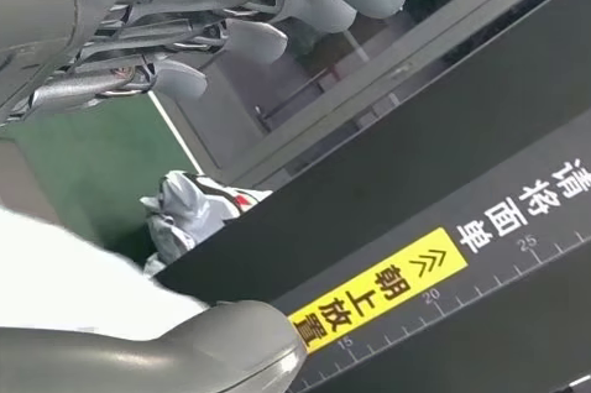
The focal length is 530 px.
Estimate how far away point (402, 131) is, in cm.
26.6
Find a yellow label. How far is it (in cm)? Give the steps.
Location: (425, 262)
Edges: (366, 271), (389, 309)
Size in pixels = √((389 - 366)² + (309 - 271)²) = 44 px
Real size ≈ 2.2 cm
Distance from the camera = focal length · real size / size in pixels = 530 · 2.2 / 44 = 26.5 cm
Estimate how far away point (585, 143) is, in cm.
23.9
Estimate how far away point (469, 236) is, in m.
0.257
